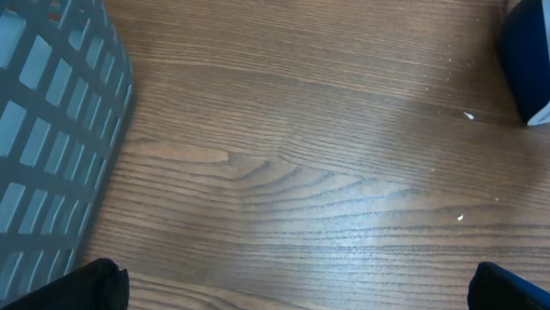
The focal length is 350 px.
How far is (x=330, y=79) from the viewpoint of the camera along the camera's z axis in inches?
14.30

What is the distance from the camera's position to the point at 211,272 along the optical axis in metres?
0.313

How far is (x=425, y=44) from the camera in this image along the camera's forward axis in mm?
375

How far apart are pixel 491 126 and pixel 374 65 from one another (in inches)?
5.36

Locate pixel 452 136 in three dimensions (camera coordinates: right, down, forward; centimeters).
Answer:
(18.1, -1.9, 34.8)

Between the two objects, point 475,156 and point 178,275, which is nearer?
point 178,275

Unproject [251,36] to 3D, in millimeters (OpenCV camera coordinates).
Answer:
(-24, -127, 376)

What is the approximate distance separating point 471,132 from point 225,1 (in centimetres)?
29.6

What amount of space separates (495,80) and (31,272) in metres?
0.441

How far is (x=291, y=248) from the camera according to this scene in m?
0.319

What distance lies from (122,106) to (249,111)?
11.6cm

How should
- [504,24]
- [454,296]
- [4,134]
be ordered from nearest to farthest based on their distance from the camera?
1. [4,134]
2. [454,296]
3. [504,24]

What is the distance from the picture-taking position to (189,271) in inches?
12.32

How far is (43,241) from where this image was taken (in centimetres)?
22.5

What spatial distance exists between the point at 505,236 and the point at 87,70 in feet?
1.241

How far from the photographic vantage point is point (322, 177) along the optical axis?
336 millimetres

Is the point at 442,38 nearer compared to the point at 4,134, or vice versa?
the point at 4,134

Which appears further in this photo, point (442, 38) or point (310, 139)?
point (442, 38)

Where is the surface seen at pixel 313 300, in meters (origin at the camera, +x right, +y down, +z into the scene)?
(0.034, 0.129, 0.307)

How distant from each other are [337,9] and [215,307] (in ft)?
1.076

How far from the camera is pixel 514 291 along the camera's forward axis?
7.3cm

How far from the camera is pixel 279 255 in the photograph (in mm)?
317

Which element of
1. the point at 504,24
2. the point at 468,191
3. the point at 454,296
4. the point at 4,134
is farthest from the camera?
the point at 504,24
